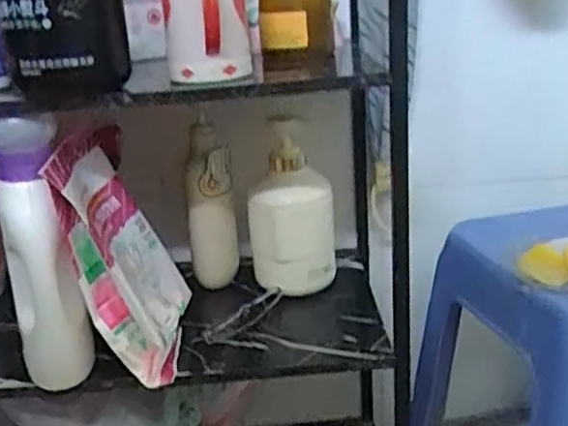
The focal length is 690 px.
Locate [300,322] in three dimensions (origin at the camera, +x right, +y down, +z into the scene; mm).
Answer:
(19, 128, 812)

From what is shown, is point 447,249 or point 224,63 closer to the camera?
point 224,63

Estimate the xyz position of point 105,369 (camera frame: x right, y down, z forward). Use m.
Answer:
(-0.180, 0.158, 0.704)

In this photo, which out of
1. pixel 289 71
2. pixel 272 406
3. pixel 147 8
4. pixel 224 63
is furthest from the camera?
pixel 272 406

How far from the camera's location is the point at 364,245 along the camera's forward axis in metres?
0.939

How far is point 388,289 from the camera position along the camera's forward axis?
1.057m

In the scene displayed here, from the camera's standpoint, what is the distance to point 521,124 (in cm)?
72.3

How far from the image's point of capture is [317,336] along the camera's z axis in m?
0.787

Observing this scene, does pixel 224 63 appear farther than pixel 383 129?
No

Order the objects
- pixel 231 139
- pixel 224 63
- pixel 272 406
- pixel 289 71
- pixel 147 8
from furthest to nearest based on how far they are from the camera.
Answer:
pixel 272 406 → pixel 231 139 → pixel 147 8 → pixel 289 71 → pixel 224 63

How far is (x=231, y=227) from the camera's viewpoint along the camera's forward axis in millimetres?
838

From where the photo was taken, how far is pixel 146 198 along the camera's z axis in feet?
2.806

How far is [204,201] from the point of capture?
32.04 inches

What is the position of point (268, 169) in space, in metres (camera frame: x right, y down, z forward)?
(-0.018, -0.049, 0.798)

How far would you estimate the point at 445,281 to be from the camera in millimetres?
806

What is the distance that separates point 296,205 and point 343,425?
0.410 meters

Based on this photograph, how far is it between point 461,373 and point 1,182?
60.9cm

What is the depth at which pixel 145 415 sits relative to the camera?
831mm

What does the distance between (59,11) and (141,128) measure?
288mm

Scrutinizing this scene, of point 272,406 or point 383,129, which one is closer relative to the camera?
point 383,129

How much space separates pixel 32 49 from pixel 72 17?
0.039 meters

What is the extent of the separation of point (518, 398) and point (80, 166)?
1.985 ft

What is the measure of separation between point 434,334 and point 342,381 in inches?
7.86
